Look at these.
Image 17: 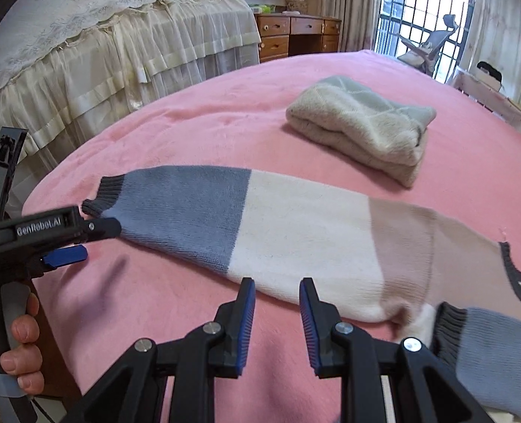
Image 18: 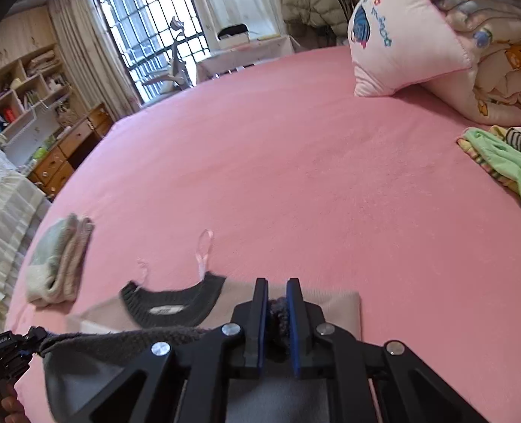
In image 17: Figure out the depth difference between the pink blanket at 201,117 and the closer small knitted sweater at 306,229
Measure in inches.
Approximately 6.3 in
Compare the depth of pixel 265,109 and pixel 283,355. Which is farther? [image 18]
Pixel 265,109
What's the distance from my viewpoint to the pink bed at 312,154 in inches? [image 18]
Approximately 15.8 in
